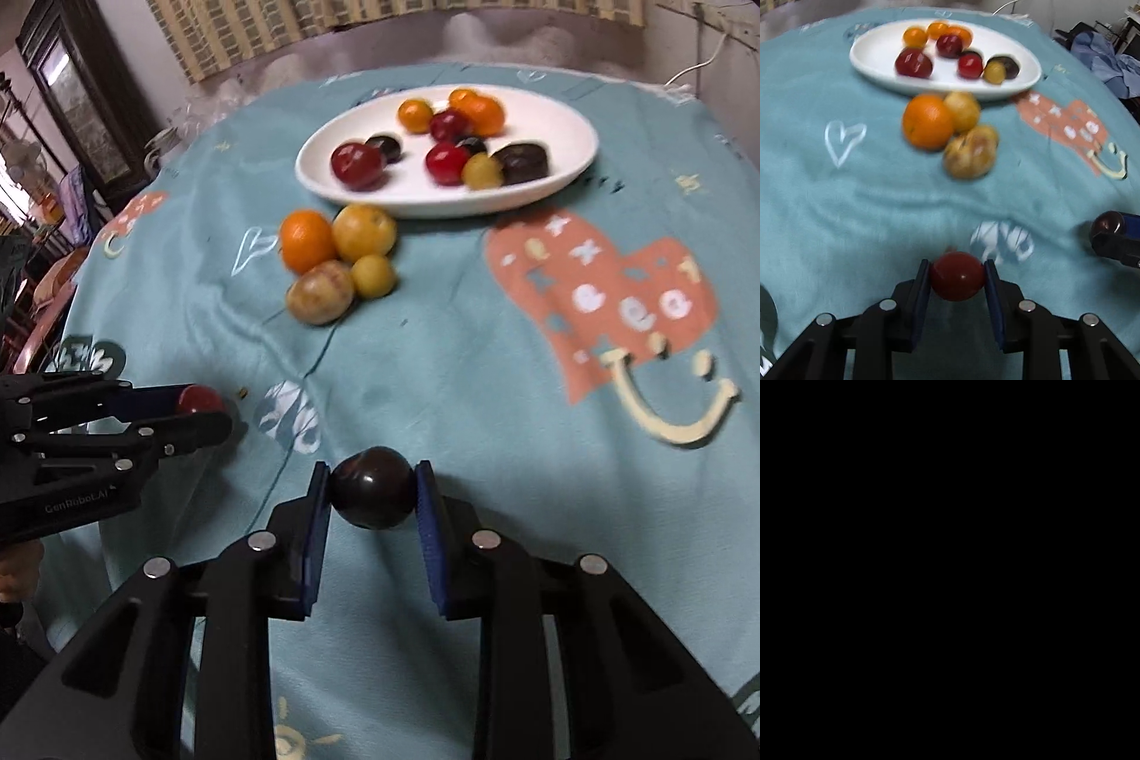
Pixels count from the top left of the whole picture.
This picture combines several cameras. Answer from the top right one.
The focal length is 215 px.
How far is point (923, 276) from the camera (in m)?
0.102
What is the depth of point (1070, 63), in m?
0.330
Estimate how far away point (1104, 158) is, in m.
0.217
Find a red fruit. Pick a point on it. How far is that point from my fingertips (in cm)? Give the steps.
Where the fingertips would meet: at (956, 266), depth: about 13.1 cm
Red fruit: at (957, 276), depth: about 10.6 cm
Forward = object depth - fingertip depth = 10.6 - 13.1 = -2.5 cm
Right of the fingertips: about 0.1 cm
Down from the fingertips: about -0.2 cm
Total distance = sqrt(forward^2 + right^2 + down^2) = sqrt((-2.5)^2 + 0.1^2 + (-0.2)^2) = 2.5 cm
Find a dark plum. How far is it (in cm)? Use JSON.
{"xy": [1107, 223], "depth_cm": 12.5}
